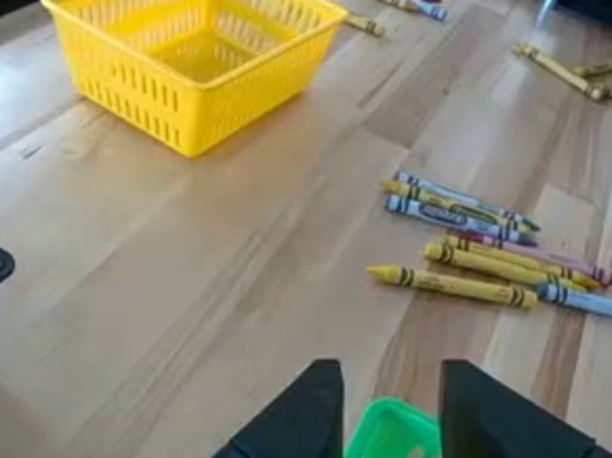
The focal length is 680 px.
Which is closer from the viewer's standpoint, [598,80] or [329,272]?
[329,272]

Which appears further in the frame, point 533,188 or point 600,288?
point 533,188

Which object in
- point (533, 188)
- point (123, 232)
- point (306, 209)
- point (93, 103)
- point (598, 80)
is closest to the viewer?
point (123, 232)

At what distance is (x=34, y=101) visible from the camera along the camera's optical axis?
40.0 centimetres

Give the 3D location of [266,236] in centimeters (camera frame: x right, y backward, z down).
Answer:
(-2.0, -35.7, 0.4)

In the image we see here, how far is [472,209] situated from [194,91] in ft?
0.567

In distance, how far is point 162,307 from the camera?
1.009 feet

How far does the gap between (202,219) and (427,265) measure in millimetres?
122

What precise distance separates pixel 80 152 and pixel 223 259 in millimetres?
105

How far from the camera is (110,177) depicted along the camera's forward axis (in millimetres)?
366

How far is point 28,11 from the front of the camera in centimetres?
47.4

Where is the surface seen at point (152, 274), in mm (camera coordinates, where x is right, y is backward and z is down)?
(-71, -320, 21)

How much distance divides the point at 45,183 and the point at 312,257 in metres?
0.140

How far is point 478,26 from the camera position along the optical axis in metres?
0.623

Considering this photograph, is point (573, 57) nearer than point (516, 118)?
No

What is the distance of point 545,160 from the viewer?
0.473m

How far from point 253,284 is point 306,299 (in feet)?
0.086

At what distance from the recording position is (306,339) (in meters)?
0.310

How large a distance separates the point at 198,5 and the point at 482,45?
0.252 metres

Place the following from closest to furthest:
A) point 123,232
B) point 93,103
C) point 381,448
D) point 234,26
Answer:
point 381,448, point 123,232, point 93,103, point 234,26

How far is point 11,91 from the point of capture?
1.326 feet

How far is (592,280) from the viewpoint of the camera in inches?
14.90

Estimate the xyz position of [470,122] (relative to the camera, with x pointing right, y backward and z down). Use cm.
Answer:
(11.8, -48.9, -7.5)
